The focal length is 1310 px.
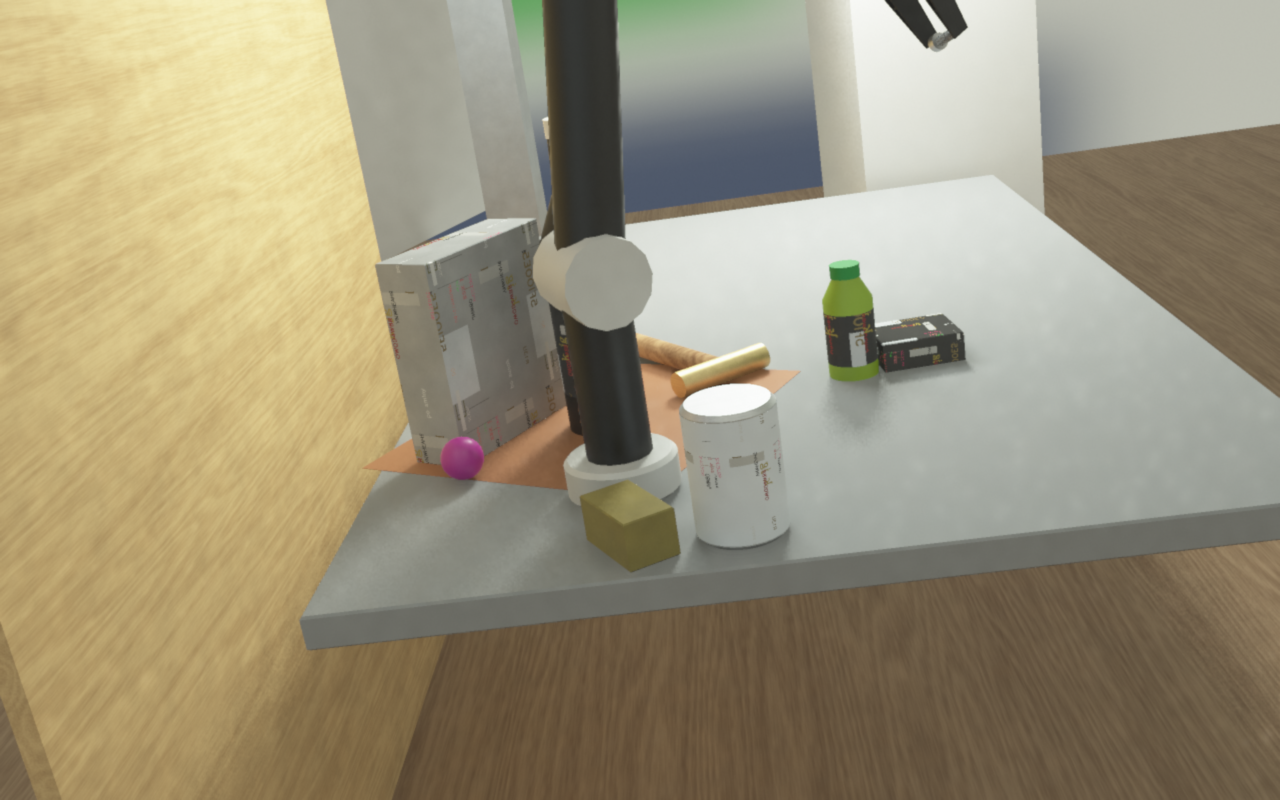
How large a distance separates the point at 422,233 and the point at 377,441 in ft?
12.625

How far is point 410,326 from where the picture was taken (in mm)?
1212

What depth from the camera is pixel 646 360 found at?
1.476 meters

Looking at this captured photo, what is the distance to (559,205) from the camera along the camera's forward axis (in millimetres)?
1040

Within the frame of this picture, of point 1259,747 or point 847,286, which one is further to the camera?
point 1259,747

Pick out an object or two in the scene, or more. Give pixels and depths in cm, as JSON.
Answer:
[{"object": "hammer", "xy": [702, 364], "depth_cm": 134.7}, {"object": "box", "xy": [918, 342], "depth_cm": 131.5}]

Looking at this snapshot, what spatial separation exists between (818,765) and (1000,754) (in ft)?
0.818

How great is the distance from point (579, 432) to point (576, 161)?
13.29 inches

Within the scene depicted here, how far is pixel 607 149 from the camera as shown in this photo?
1.022m

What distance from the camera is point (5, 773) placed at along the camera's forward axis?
84.02 inches

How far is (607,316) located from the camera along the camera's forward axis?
1.044 metres

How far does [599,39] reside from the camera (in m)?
0.997

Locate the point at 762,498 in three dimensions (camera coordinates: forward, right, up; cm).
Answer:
(98.3, 9.2, -7.4)

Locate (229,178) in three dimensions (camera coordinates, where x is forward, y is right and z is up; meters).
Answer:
(1.581, -0.494, 0.266)

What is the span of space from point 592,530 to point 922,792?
934 mm

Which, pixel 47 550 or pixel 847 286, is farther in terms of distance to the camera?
pixel 847 286

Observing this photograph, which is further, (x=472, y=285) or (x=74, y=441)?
(x=472, y=285)

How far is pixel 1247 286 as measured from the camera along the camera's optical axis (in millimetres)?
3568
